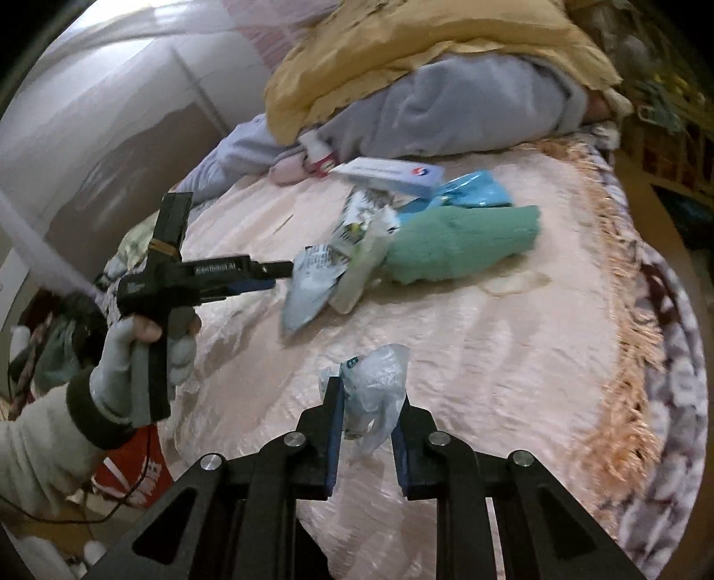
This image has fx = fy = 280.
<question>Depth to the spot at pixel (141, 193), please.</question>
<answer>119.0 centimetres</answer>
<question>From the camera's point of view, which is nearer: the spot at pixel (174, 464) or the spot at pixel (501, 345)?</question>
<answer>The spot at pixel (501, 345)</answer>
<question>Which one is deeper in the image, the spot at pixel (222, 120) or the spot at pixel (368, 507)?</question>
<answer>The spot at pixel (222, 120)</answer>
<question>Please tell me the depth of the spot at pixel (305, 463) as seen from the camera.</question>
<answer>7.2 centimetres</answer>
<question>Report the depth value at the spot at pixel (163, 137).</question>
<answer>120.2 centimetres</answer>
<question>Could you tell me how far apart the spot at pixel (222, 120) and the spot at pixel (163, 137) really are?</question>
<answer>56.1 centimetres</answer>
